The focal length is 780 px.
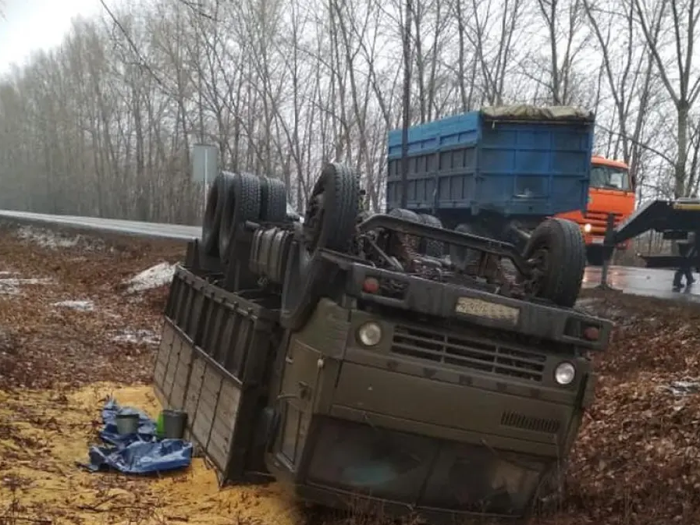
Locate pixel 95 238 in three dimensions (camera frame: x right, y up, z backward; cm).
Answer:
(-862, 82, -2632)

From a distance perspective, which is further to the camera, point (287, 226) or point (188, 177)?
point (188, 177)

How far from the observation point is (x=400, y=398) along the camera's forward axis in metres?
4.32

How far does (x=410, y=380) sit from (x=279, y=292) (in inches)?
83.7

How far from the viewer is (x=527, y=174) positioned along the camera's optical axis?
47.1 ft

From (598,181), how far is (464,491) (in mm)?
15195

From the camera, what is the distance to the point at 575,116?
1435 cm

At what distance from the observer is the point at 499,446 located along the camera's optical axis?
4.52 m

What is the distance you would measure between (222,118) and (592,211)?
28.3m

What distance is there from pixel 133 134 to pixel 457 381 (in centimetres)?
6078

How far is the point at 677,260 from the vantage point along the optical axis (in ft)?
41.7

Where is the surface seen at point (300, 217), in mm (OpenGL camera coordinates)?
(-486, 447, -7702)

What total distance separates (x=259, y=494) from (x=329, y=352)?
1545 mm

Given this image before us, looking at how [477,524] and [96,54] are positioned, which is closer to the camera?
[477,524]

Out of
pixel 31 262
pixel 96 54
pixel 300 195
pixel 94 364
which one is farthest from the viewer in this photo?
pixel 96 54

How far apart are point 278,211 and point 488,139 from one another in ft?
26.9

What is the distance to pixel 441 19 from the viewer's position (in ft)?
90.9

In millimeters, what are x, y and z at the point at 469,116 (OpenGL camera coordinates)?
(2221, 2715, -14532)

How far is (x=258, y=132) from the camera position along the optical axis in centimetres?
4298

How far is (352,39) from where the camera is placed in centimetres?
3103

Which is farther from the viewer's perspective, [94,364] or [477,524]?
[94,364]

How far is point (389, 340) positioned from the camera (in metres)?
4.32

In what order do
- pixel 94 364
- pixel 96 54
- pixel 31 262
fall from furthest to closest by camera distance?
1. pixel 96 54
2. pixel 31 262
3. pixel 94 364
